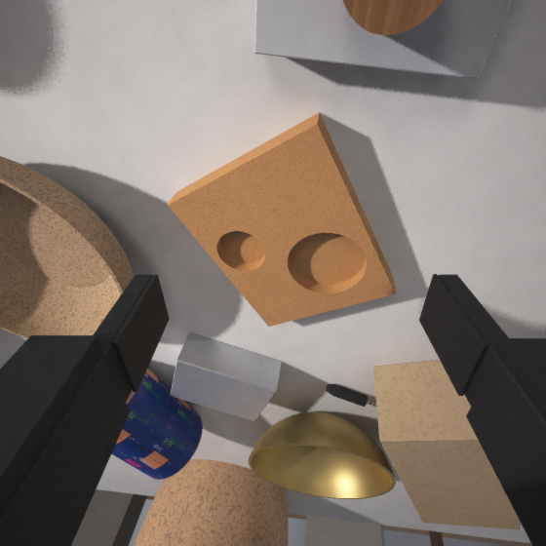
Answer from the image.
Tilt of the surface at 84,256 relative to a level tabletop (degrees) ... 0 deg
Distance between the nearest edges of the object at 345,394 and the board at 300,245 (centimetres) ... 9.9 cm
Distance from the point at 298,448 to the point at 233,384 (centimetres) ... 16.9 cm
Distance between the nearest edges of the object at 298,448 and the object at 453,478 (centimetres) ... 0.9 cm
